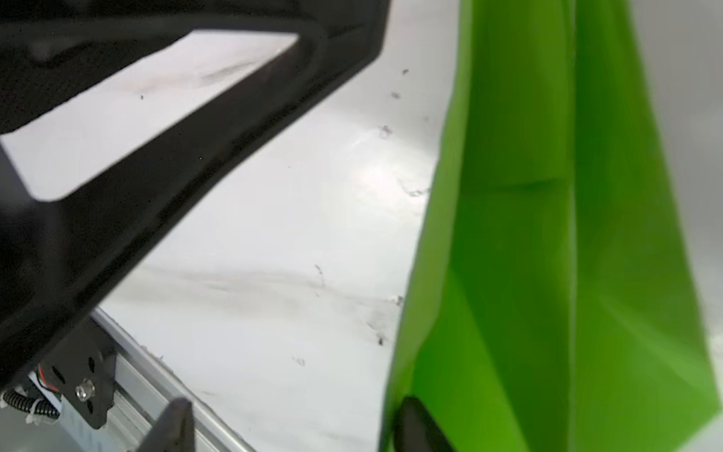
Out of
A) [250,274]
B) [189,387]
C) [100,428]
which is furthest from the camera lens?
[100,428]

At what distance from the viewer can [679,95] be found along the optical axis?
116mm

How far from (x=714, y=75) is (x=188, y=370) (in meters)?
0.233

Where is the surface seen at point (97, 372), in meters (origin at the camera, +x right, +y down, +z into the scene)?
(-0.158, 0.081, 0.275)

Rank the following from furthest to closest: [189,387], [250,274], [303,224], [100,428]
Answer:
1. [100,428]
2. [189,387]
3. [250,274]
4. [303,224]

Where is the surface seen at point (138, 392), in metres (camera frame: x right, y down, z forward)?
(-0.133, 0.091, 0.279)

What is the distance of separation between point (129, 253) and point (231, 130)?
2.3 cm

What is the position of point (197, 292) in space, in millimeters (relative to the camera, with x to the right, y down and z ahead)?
(-79, 28, 221)

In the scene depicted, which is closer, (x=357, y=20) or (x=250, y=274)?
(x=357, y=20)

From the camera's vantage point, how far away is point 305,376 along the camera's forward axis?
0.204 m

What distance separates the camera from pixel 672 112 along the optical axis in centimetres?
11.8

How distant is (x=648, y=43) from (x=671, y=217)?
0.039 metres

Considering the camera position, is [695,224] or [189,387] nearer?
[695,224]

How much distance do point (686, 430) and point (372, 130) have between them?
109 millimetres

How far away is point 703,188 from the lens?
0.399ft

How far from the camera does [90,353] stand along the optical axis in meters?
0.275

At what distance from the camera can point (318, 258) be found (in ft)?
0.591

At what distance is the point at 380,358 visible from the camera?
18.2cm

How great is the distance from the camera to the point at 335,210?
0.555 ft

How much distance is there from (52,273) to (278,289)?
0.442 feet

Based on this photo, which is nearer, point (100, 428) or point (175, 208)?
point (175, 208)

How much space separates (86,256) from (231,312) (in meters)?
0.154

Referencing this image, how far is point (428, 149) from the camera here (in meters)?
0.146
